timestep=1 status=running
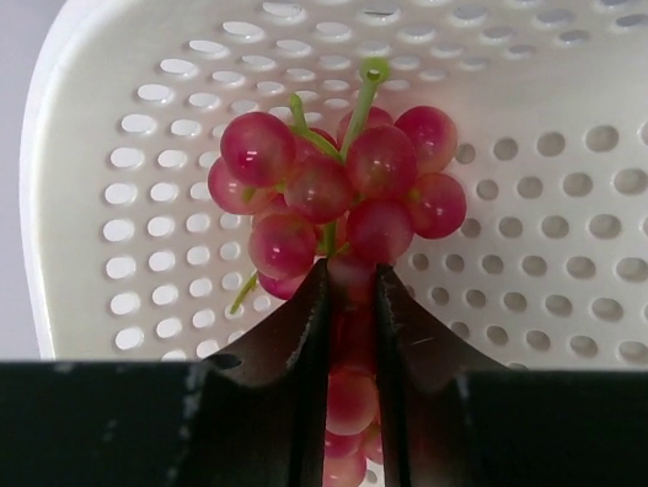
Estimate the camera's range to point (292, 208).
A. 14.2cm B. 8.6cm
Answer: A
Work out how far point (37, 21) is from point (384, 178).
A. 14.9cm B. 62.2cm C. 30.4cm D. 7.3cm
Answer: C
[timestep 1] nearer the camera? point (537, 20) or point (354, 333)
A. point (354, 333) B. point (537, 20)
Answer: B
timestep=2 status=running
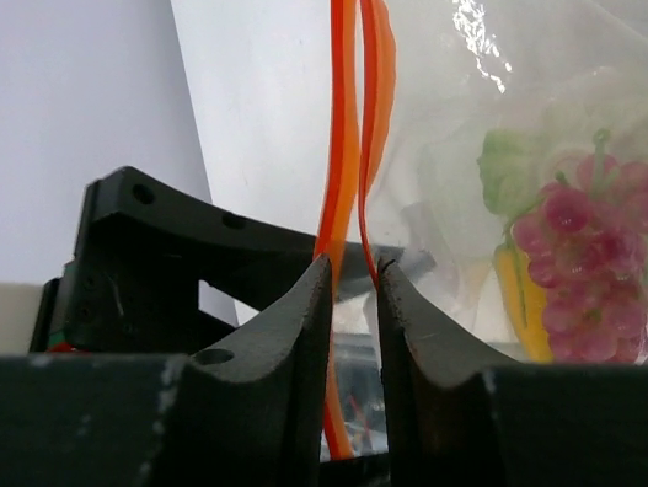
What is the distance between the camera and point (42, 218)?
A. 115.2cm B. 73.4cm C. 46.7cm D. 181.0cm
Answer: B
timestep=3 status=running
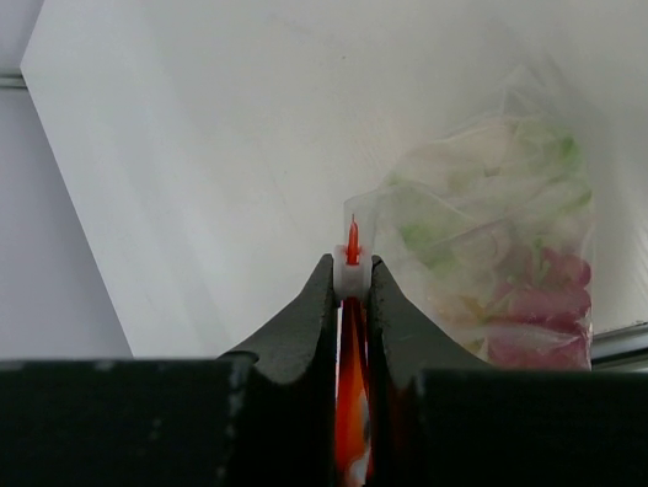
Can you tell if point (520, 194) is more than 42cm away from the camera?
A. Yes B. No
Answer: B
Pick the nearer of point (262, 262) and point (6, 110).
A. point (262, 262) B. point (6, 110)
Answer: A
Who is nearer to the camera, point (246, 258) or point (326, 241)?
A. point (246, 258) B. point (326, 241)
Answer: B
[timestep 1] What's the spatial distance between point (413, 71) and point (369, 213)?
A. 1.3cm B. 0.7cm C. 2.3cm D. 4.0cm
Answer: D
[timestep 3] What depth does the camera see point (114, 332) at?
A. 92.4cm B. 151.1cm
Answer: A
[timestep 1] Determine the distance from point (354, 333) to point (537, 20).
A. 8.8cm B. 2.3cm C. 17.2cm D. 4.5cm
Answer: A
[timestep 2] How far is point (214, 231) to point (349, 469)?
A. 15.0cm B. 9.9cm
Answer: B
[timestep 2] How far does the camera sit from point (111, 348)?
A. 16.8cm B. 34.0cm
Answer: A
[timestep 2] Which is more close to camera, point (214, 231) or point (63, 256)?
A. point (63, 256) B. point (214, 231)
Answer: B
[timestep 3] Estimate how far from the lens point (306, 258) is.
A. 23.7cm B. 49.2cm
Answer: B
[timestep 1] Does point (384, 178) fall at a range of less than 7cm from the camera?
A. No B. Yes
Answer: A
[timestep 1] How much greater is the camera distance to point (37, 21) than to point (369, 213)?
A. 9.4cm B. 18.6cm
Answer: B
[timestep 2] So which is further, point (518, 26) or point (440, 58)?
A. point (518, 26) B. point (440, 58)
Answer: B
